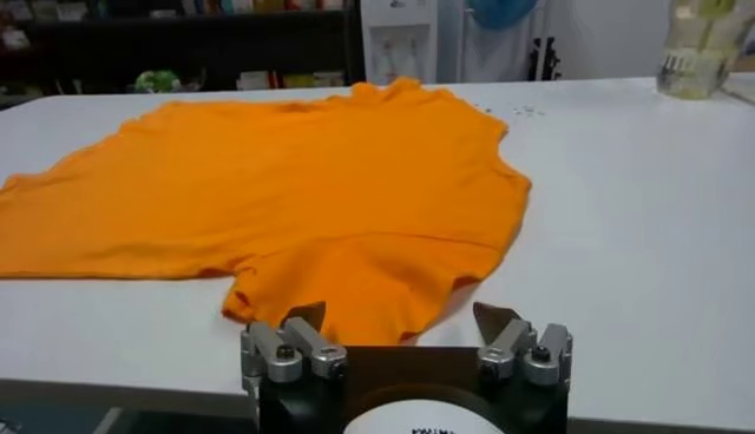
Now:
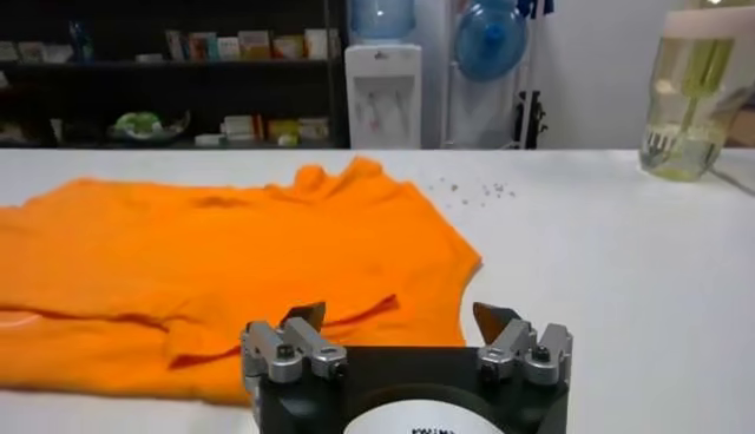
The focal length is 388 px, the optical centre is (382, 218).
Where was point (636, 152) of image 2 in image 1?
[653, 79]
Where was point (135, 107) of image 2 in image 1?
[152, 67]
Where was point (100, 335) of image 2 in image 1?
[226, 213]
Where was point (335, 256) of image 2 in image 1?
[397, 160]
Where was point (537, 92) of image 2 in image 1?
[551, 38]
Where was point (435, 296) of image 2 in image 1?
[487, 182]
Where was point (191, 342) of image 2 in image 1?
[300, 214]
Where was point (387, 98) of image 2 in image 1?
[403, 47]
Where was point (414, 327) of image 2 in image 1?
[474, 200]
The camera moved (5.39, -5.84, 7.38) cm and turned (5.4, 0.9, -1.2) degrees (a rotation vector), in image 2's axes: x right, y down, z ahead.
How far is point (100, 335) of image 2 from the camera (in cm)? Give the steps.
In image 1: (226, 213)
Lens distortion: small
With the camera's turn undone = (226, 213) rotated by (-5.4, -0.9, 1.2) degrees = (218, 246)
Disparity in x = 218 − 100 = 118 px
Pixels from centre = 218 − 382 = -164 px
Depth = (focal length × move right − pixels from centre × move ahead) / disparity = (388 × 5.39 − (-164) × 7.38) / 118 = (2091.32 − (-1210.32)) / 118 = 3301.64 / 118 = 28.0 cm
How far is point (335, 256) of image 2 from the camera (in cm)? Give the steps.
In image 1: (397, 160)
Lens distortion: small
With the camera's turn undone = (397, 160) rotated by (-5.4, -0.9, 1.2) degrees = (392, 197)
Disparity in y = 197 − 256 = -59 px
Pixels from centre = 197 − 218 = -21 px
Depth = (focal length × move down − pixels from centre × move ahead) / disparity = (388 × (-5.84) − (-21) × 7.38) / (-59) = (-2265.92 − (-154.98)) / (-59) = -2110.94 / (-59) = 35.8 cm
